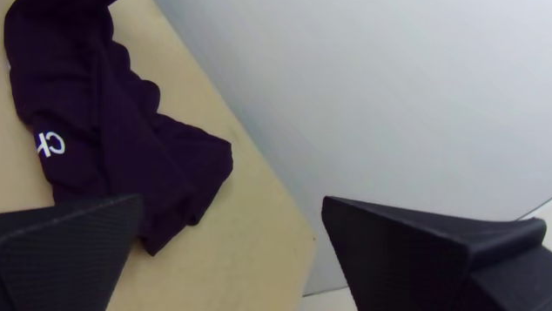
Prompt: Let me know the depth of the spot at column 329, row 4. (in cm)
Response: 55.0

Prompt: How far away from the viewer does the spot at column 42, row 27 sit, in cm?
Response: 26.1

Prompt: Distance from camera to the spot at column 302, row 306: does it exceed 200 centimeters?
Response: No

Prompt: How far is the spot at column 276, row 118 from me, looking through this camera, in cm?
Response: 69.9

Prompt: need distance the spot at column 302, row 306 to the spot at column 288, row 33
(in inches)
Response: 35.1

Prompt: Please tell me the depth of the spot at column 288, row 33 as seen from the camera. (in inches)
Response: 23.7

